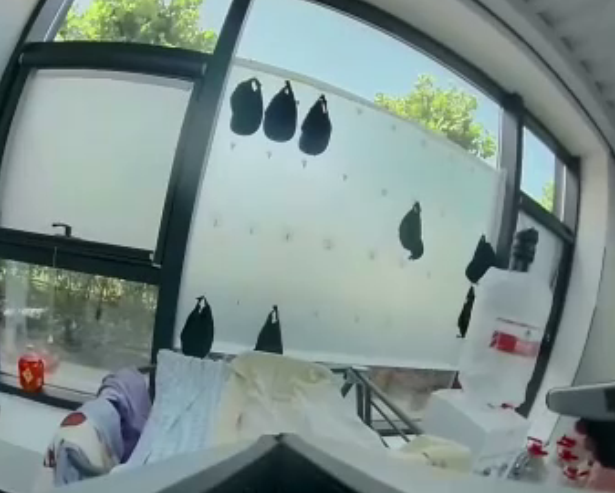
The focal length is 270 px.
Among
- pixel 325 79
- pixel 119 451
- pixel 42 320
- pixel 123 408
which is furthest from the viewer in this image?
pixel 325 79

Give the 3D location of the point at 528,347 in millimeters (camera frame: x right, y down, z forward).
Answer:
(710, 286, 720)

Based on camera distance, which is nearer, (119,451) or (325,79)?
(119,451)

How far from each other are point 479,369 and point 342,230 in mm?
769

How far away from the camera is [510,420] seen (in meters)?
0.694

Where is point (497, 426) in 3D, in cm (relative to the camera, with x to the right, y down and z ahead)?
(61.2, 52.5, 66.0)

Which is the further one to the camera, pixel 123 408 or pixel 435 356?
pixel 435 356

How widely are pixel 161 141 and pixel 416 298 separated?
135.8 cm

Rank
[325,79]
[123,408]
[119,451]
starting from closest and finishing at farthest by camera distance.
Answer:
[119,451] < [123,408] < [325,79]

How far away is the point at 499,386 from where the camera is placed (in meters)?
0.744

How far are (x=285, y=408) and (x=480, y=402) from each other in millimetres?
712

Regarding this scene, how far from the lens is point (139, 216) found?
3.083ft

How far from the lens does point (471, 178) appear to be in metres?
1.490

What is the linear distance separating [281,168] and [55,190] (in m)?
0.915

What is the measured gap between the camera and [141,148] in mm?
948

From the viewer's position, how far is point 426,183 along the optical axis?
138.1 centimetres

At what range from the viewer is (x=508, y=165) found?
1548mm

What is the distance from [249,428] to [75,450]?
1.040 feet

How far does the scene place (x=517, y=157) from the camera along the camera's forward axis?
150.9 cm

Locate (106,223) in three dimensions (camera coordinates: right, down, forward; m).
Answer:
(-0.749, -0.114, 0.901)

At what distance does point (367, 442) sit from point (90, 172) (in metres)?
1.246

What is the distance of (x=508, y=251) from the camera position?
4.835 feet

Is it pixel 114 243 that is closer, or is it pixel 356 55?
pixel 114 243
